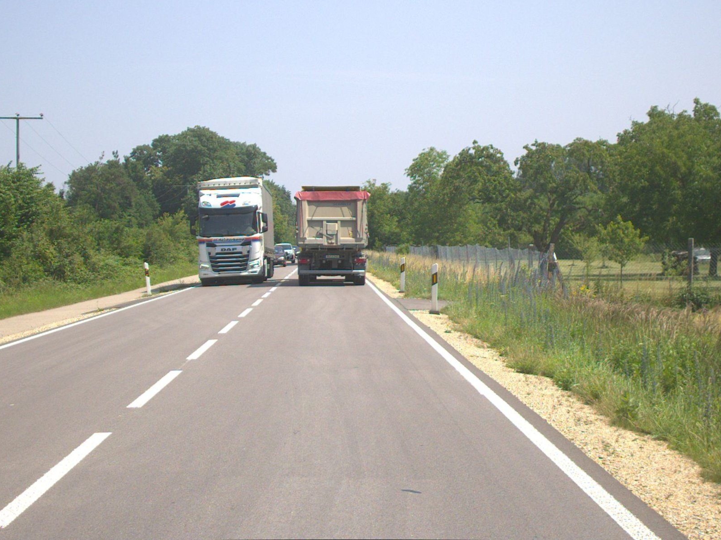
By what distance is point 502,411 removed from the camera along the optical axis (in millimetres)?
14134

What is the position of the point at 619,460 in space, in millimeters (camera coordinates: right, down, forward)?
(1910, 1393, 11399)

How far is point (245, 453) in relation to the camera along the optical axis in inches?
440

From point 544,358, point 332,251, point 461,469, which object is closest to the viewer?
point 461,469

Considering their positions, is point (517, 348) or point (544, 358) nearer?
point (544, 358)

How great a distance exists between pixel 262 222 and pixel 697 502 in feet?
174

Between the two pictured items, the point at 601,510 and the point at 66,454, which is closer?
the point at 601,510

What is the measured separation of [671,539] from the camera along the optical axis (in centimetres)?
808

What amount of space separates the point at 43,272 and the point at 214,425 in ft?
134

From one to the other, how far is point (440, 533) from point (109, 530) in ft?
5.74

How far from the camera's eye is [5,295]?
44.5 meters

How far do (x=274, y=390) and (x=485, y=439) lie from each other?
14.3ft

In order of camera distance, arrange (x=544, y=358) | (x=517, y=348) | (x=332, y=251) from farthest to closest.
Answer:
(x=332, y=251), (x=517, y=348), (x=544, y=358)

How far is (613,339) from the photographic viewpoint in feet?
71.3

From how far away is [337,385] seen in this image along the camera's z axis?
1669 cm

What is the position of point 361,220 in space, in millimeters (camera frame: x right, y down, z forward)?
(16, -1743, 54561)

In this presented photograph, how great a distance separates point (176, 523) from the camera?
8.50 metres

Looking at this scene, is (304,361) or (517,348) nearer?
(304,361)

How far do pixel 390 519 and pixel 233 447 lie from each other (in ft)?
10.2

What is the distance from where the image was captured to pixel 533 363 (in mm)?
19252

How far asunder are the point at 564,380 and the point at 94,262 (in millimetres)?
42226

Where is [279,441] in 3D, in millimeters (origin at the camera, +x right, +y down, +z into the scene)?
(-624, 1306, 11830)

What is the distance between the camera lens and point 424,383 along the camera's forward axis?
55.6ft
